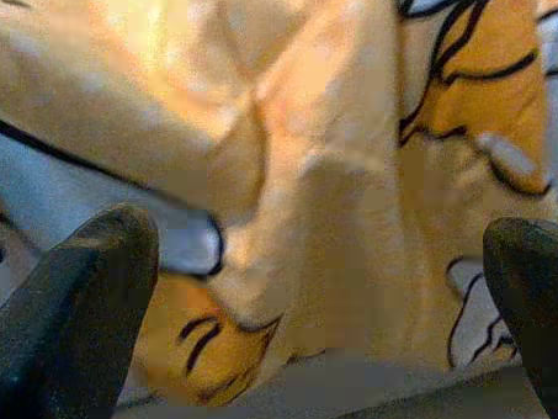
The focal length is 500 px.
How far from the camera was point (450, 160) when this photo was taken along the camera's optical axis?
0.285m

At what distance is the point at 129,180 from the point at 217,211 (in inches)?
2.03

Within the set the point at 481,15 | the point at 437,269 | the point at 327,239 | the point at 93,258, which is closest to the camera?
the point at 93,258

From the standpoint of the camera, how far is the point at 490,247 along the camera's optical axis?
0.329 feet

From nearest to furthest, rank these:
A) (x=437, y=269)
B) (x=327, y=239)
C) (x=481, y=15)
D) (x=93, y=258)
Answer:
1. (x=93, y=258)
2. (x=481, y=15)
3. (x=327, y=239)
4. (x=437, y=269)

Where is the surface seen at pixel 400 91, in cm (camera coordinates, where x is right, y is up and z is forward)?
(6.5, 6.3, 26.5)

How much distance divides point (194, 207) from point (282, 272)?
0.064 metres

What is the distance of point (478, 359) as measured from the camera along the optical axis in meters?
0.431

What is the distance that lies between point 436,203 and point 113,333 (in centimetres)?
26.1

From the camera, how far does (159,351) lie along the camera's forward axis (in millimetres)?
331

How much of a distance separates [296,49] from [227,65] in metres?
0.043

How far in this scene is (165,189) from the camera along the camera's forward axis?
0.281 m

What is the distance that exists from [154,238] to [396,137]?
192 mm

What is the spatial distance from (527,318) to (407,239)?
22.7 cm

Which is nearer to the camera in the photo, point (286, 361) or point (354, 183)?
point (354, 183)

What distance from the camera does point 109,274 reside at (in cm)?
7.8

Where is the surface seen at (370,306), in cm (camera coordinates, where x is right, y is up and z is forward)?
(5.9, -6.3, 33.0)

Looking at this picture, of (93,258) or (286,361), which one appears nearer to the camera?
(93,258)

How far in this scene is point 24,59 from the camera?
8.61 inches

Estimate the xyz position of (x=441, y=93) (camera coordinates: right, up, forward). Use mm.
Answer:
(87, 63, 265)

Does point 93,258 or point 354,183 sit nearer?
point 93,258

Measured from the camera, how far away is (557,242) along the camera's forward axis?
82 mm

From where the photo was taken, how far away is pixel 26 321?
64mm
